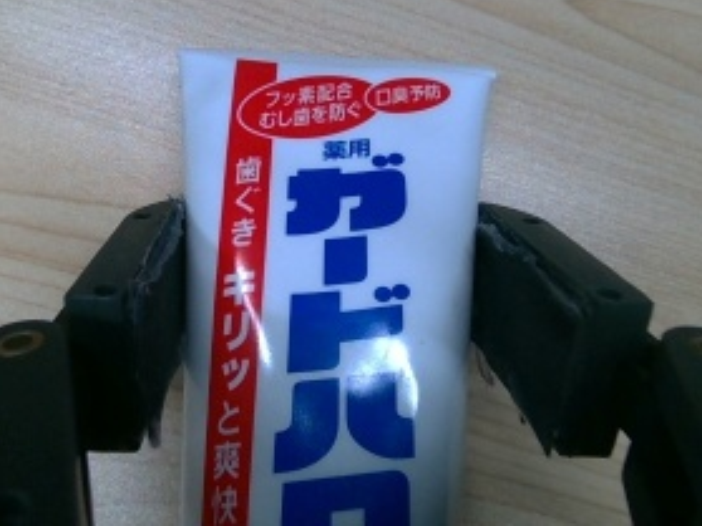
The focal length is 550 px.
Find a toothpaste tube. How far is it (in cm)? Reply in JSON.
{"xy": [333, 142], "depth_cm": 9.4}
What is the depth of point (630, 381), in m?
0.067
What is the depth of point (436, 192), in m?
0.093
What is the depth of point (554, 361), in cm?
7.0
